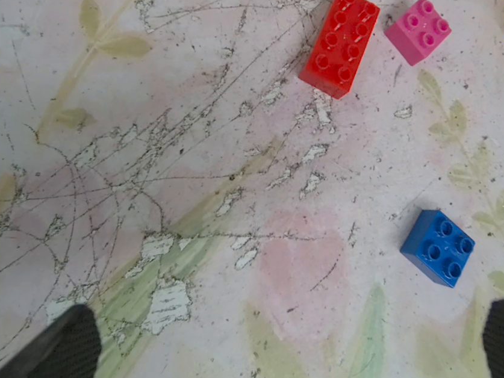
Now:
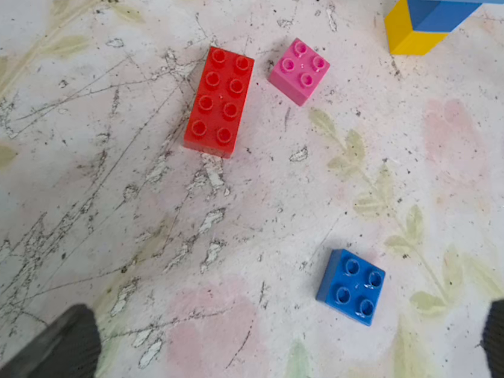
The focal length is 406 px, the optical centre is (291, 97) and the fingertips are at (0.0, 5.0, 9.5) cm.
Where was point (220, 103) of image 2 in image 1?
[343, 43]
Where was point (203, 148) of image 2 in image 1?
[318, 84]
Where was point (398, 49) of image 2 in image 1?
out of view
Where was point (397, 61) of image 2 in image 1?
out of view
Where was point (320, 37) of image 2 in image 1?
[440, 2]
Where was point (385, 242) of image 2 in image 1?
[473, 216]
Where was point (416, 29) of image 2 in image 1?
out of view
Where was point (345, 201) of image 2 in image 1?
[441, 168]
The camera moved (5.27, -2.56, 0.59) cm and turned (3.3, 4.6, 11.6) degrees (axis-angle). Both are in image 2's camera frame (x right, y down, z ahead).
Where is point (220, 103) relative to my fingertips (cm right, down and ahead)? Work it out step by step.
Same point in image 1: (343, 43)
Lens distortion: small
With the camera's turn undone = (343, 43) rotated by (-3.3, -4.6, -11.6) degrees = (301, 61)
Shift in x = 301 − 220 = 81 px
Pixels from centre = 301 − 291 = 10 px
Depth = (focal length × move right − pixels from centre × move ahead) ÷ shift = (406 × 5.27 − 10 × 0.59) ÷ 81 = (2139.62 − 5.9) ÷ 81 = 2133.72 ÷ 81 = 26.3 cm
Right of the camera = (x − centre x) × depth ÷ focal length = (220 − 291) × 26.3 ÷ 406 = -4.6 cm
Down from the camera = (y − centre y) × depth ÷ focal length = (103 − 97) × 26.3 ÷ 406 = 0.4 cm
From the fingertips = (right, down, depth) − fingertips = (-4.6, 0.4, 26.3) − (0.0, 5.0, 9.5) = (-4.6, -4.6, 16.8) cm
Is that point where the fingertips would close? no
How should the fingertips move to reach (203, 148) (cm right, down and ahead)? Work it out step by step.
Same point in image 1: (318, 84)
Lens distortion: small
With the camera's turn undone = (318, 84) rotated by (-3.3, -4.6, -11.6) degrees = (285, 105)
Shift in x = 285 − 203 = 82 px
Pixels from centre = 285 − 291 = -6 px
Depth = (focal length × move right − pixels from centre × move ahead) ÷ shift = (406 × 5.27 − (-6) × 0.59) ÷ 82 = (2139.62 − (-3.54)) ÷ 82 = 2143.16 ÷ 82 = 26.1 cm
Right of the camera ≈ -5.7 cm
Down from the camera ≈ 3.1 cm
From the fingertips = (right, down, depth) − fingertips = (-5.7, 3.1, 26.1) − (0.0, 5.0, 9.5) = (-5.7, -1.9, 16.6) cm
Is that point where the fingertips would close? no
